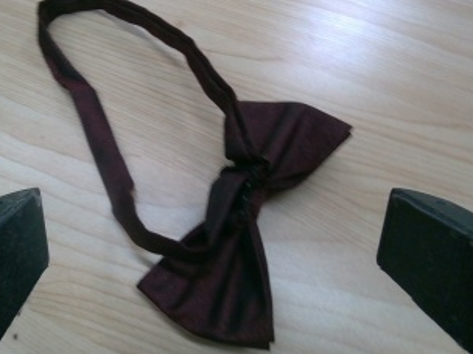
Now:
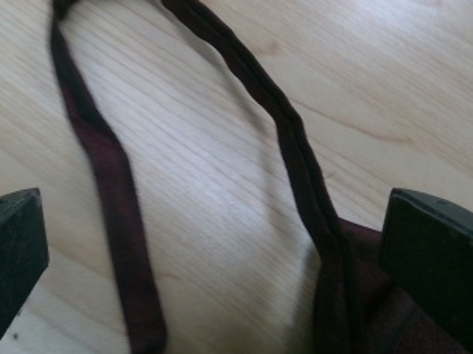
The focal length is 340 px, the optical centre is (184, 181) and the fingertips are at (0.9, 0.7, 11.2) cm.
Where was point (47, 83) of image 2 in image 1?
[40, 62]
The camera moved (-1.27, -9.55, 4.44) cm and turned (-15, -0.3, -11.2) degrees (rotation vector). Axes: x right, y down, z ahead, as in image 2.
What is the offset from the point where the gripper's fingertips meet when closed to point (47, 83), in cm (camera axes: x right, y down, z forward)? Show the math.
Same point in image 1: (40, 62)
Lens distortion: small
Corrected for the turn = (40, 62) rotated by (15, 0.3, 11.2) degrees = (59, -82)
Shift in y = -82 - 83 = -165 px
Pixels from centre = -82 - 181 = -263 px
Depth = (focal length * move down - pixels from centre * move ahead) / shift = (340 * (-9.55) - (-263) * 4.44) / (-165) = (-3247 - (-1167.72)) / (-165) = -2079.28 / (-165) = 12.6 cm
Right of the camera = (x - centre x) * depth / focal length = (47 - 184) * 12.6 / 340 = -5.1 cm
Down from the camera = (y - centre y) * depth / focal length = (83 - 181) * 12.6 / 340 = -3.6 cm
From the fingertips = (right, down, depth) - fingertips = (-5.1, -3.6, 12.6) - (0.9, 0.7, 11.2) = (-6.0, -4.3, 1.4) cm
If I closed now, would that point be between the fingertips? no
